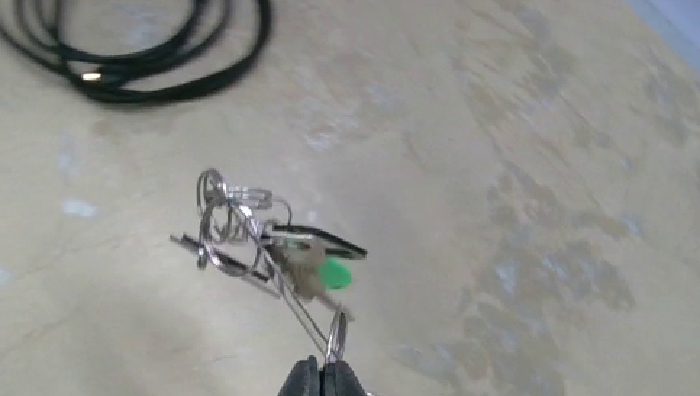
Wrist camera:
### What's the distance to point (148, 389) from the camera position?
38.3 centimeters, roughly.

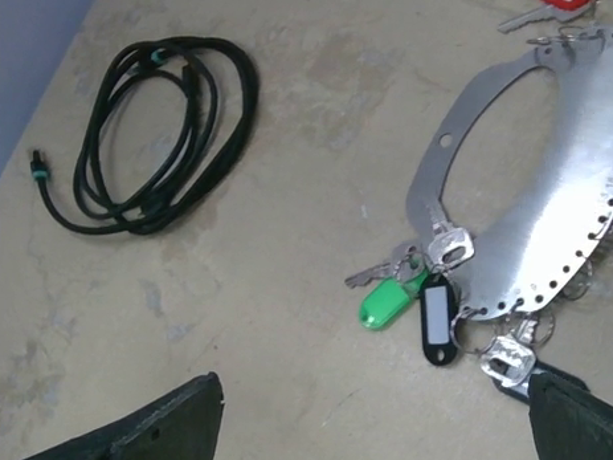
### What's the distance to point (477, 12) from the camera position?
35.5 centimeters, roughly.

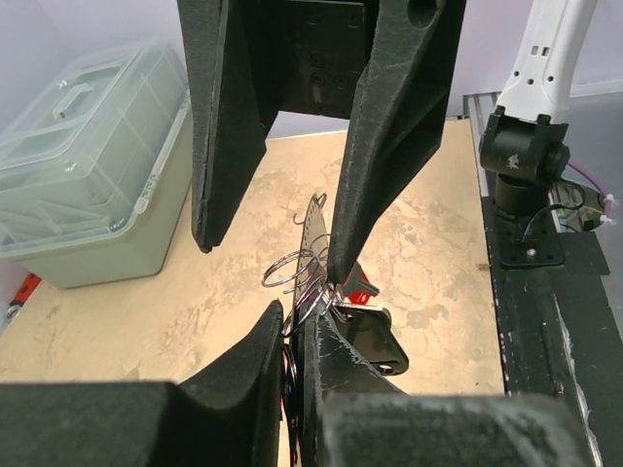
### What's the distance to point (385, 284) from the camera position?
52.6 centimeters, roughly.

